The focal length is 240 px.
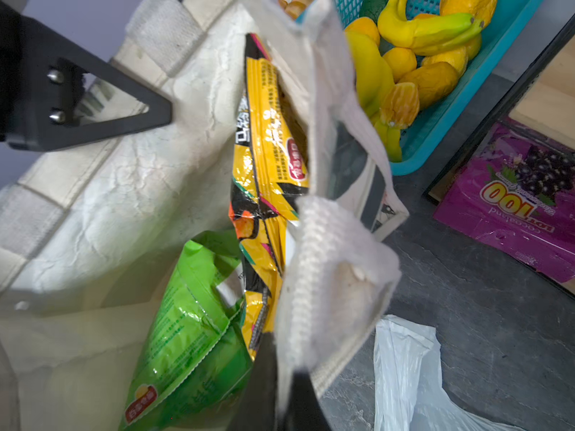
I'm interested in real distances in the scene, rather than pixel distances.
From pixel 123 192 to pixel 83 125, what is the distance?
0.046 meters

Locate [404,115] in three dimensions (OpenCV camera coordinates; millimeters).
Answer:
(129, -104, 271)

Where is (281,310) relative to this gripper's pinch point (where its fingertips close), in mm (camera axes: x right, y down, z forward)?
(3, -19, -17)

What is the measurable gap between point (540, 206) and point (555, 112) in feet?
0.378

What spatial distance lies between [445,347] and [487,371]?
0.045 metres

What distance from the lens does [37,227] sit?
0.153 metres

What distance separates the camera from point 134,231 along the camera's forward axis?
18.2 cm

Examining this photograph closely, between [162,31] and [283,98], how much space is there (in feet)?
0.323

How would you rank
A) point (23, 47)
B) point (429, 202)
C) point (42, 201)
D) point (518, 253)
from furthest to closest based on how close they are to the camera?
point (429, 202), point (518, 253), point (42, 201), point (23, 47)

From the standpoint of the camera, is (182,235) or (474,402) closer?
(182,235)

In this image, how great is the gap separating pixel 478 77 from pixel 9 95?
42.1cm

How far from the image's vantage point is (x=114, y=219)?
171 mm

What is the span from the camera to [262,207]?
0.147 metres

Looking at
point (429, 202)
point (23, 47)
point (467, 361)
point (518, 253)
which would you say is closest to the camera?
point (23, 47)

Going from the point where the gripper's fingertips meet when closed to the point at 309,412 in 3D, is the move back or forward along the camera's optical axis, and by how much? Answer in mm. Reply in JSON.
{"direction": "back", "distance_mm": 36}

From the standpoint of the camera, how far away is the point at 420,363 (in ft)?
0.854

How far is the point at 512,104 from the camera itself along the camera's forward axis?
0.211 meters

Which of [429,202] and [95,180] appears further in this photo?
[429,202]

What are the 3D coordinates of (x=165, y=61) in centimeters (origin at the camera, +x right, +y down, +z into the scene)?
(-8.4, -9.9, 15.8)

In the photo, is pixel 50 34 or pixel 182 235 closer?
pixel 50 34

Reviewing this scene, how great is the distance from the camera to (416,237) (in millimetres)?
346

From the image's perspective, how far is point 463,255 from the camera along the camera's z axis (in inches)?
13.09

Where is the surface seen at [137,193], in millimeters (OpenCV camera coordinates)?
(-111, -16, 172)

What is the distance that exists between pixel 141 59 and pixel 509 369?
0.457 m

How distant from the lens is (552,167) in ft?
0.911

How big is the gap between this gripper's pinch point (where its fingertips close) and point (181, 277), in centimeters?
11.2

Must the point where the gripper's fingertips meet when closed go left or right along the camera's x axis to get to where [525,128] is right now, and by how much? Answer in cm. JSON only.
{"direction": "right", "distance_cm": 20.2}
